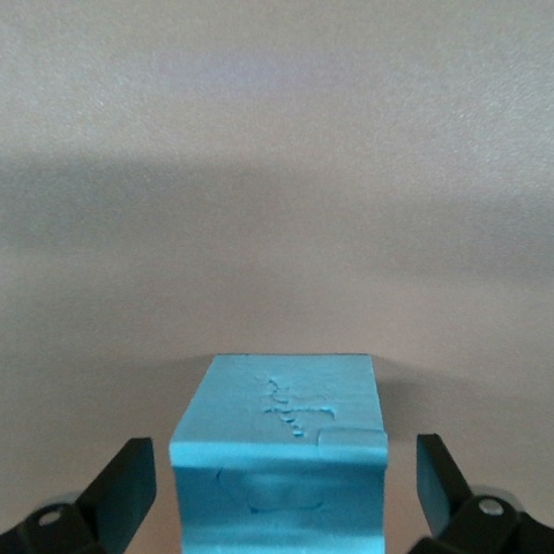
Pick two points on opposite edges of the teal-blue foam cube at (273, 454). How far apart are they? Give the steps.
Actual size ≈ 5.9 cm
Opposite edges: (170, 454), (387, 454)
Size in pixels = 387 - 170 = 217 px
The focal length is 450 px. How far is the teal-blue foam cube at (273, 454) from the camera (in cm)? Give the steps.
Distance = focal length × actual size / size in pixels = 450 × 5.9 / 217 = 12.2 cm
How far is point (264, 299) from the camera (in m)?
0.170
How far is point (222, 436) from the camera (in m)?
0.122
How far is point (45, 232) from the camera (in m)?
0.166
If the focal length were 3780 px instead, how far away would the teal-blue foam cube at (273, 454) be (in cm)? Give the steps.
Distance = focal length × actual size / size in pixels = 3780 × 5.9 / 217 = 102.8 cm
